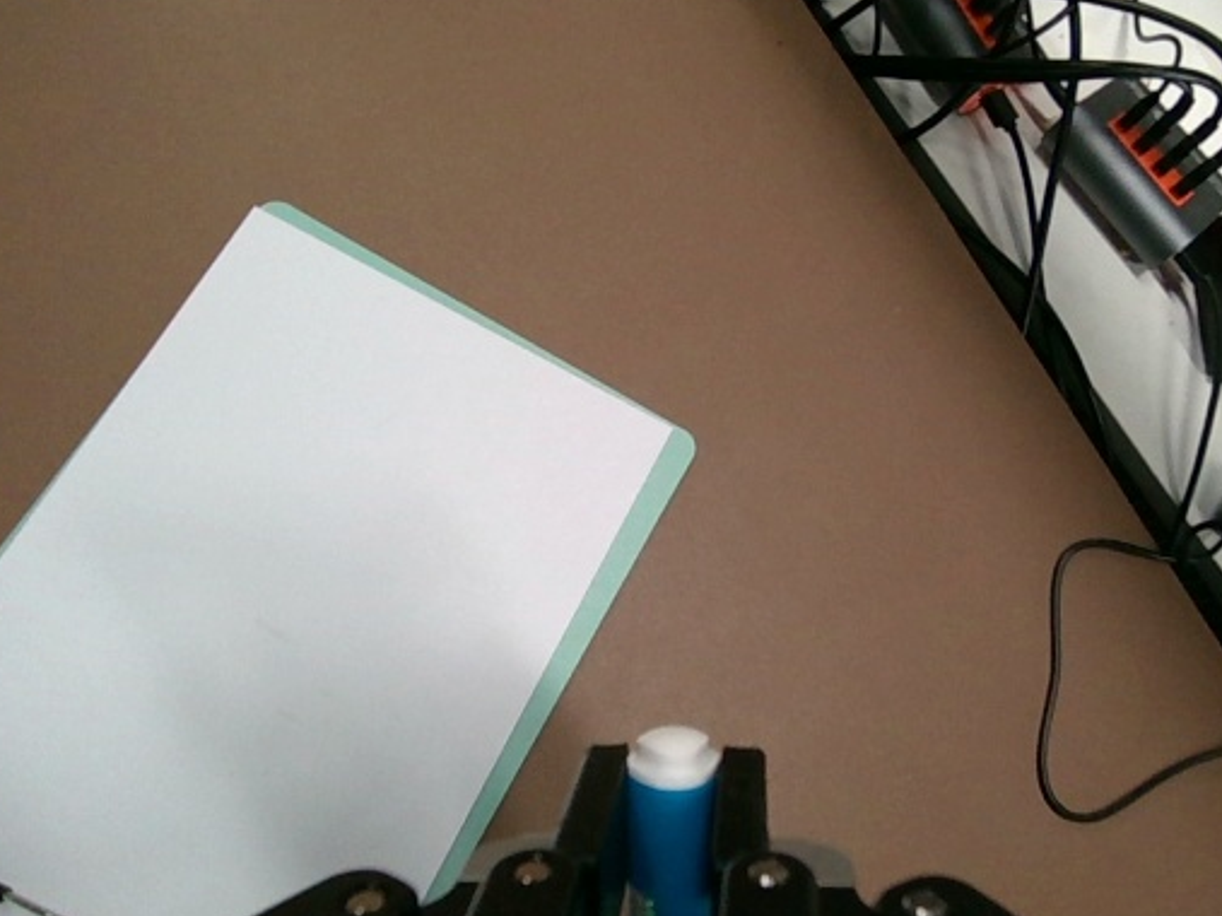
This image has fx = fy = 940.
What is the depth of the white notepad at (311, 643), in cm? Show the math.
Actual span ≈ 22.0 cm
Edge pixels: (45, 492), (518, 761)
Span in the image = √((518 − 45)² + (761 − 492)²) = 544 px
Distance from the camera = focal length × actual span ÷ span in the image = 940 × 22.0 ÷ 544 = 38.0 cm
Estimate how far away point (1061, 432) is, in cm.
46.7
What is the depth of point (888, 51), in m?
0.494
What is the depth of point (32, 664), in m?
0.360
